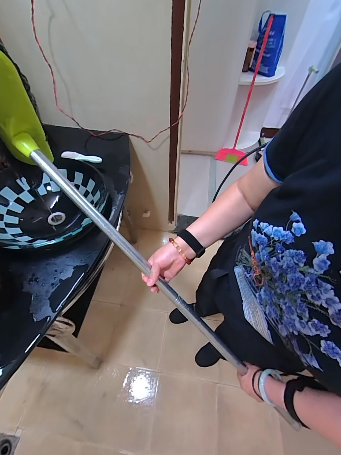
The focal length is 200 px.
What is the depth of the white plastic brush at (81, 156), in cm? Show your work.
Opposite edges: (61, 153), (102, 161)
True size across the line of sight ≈ 16.4 cm
Apparent size = √((102 − 61)² + (161 − 153)²) = 42 px
Distance = focal length × true size / apparent size = 200 × 16.4 / 42 = 78.1 cm
